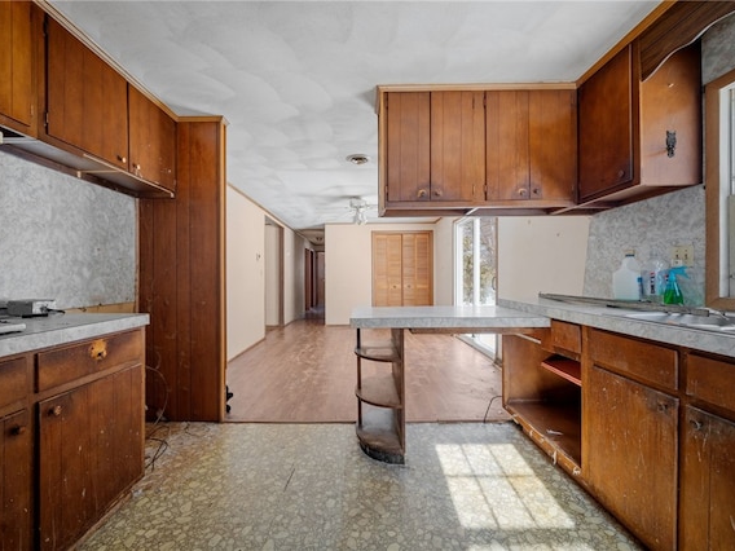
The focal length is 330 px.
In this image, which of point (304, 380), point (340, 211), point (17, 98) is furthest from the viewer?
point (340, 211)

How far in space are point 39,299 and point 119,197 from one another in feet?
3.10

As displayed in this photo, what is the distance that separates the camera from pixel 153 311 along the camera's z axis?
249cm

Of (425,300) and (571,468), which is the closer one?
(571,468)

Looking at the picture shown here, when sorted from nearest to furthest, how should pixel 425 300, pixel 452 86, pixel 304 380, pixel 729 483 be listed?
pixel 729 483 < pixel 452 86 < pixel 304 380 < pixel 425 300

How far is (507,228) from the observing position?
3.81m

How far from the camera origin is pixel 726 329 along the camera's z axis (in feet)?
3.79

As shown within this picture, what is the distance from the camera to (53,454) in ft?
3.91

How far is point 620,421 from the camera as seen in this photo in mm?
1446

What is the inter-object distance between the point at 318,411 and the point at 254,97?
2.41 metres

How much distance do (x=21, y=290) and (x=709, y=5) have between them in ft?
11.1

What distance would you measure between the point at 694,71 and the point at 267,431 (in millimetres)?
3220

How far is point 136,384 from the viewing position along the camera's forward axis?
5.39 ft

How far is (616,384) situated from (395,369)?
1164mm

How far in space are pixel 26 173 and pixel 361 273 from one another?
5.99m

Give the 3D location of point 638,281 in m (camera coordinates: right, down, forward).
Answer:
(1.56, 0.03, 1.96)

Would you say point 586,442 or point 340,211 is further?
point 340,211

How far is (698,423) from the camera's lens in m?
1.12

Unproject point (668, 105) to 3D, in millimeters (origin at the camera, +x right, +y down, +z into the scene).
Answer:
(1481, -840, 1676)

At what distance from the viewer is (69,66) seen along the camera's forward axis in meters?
1.55

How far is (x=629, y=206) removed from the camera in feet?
6.87

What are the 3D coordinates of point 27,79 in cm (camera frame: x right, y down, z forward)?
(-145, -84, 136)

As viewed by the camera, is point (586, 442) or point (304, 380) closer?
point (586, 442)
